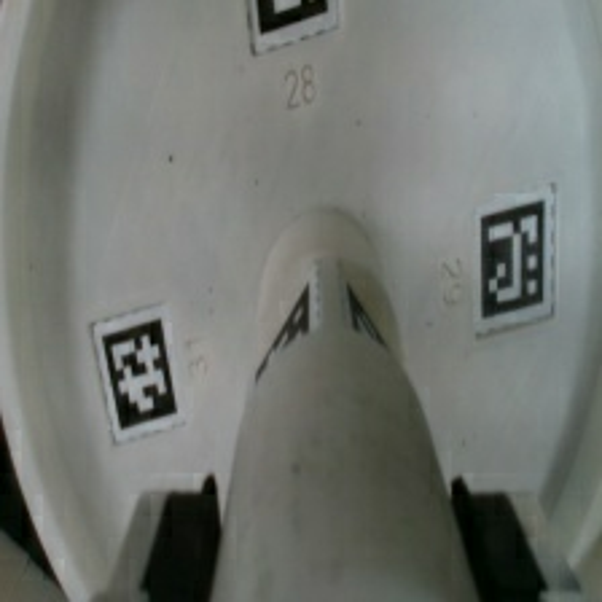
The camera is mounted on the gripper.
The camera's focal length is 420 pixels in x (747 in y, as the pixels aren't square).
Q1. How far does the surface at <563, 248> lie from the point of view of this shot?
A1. Roughly 13.8 centimeters.

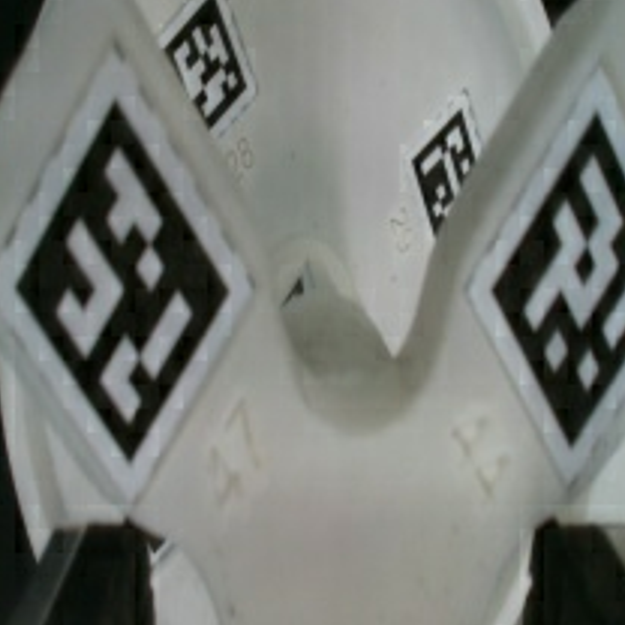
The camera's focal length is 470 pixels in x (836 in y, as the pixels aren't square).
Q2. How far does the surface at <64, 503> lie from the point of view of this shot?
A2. Roughly 17.5 centimeters.

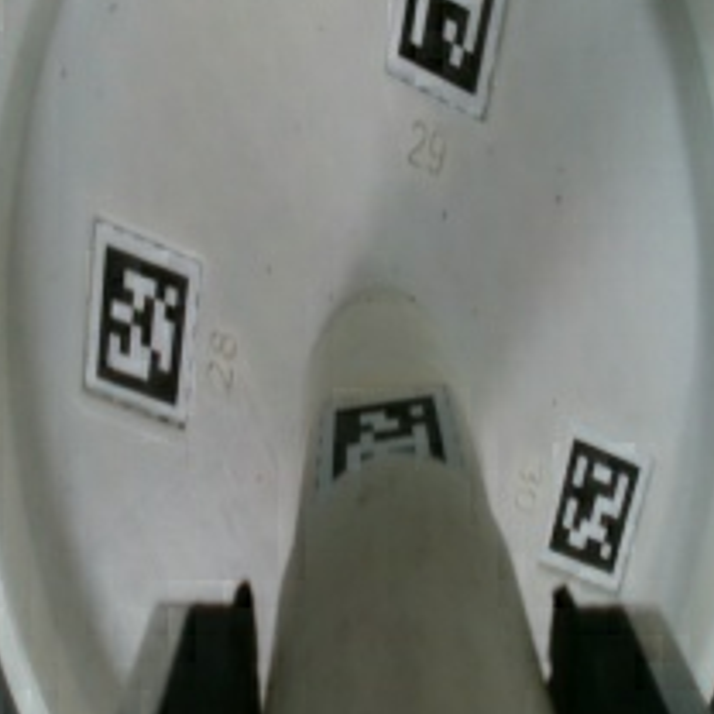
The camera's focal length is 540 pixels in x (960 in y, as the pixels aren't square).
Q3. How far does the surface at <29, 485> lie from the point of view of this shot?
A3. Roughly 14.1 centimeters.

